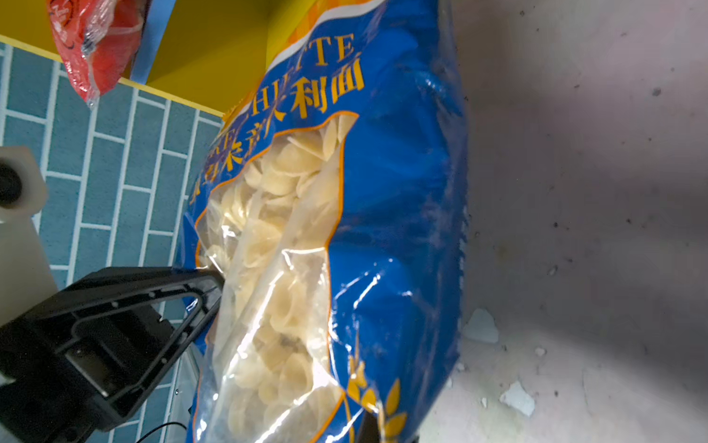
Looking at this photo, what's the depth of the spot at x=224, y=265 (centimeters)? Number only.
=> 16.3
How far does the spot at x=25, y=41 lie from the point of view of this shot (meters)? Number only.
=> 0.300
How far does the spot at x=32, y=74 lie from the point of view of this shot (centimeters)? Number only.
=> 44.8
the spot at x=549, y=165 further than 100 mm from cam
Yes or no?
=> Yes
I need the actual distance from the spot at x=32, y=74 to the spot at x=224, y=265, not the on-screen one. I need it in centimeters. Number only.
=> 48.5
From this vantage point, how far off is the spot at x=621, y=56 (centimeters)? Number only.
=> 13.3
